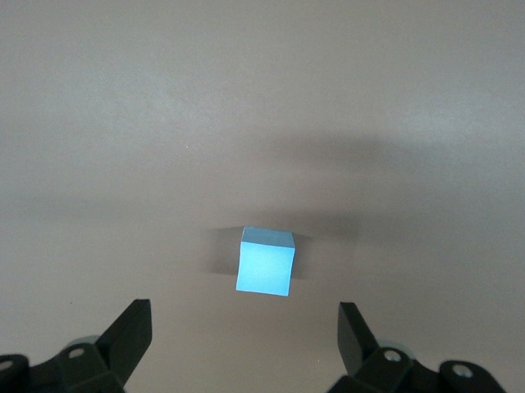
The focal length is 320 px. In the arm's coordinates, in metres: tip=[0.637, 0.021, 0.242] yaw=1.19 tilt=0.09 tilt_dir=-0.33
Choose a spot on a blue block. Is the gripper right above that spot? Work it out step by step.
Blue block: at (267, 249)
Spot straight below the gripper: (256, 215)
Error right in the image ≈ 0.013 m
Error up in the image ≈ -0.026 m
Image right, in the arm's axes = (cos(yaw), sin(yaw)) = (cos(1.19), sin(1.19)) = (0.372, 0.928)
Image up, in the arm's axes = (-sin(yaw), cos(yaw)) = (-0.928, 0.372)
Move = error right × image right + error up × image up = 0.013 × (0.372, 0.928) + (-0.026) × (-0.928, 0.372) = (0.029, 0.002) m
New position = tip + move = (0.637, 0.021) + (0.029, 0.002) = (0.666, 0.023) m
Distance to move = √(0.029² + 0.002²) = 0.029 m
Lined up (within 0.02 m)? 0.029 ≥ 0.02, so no
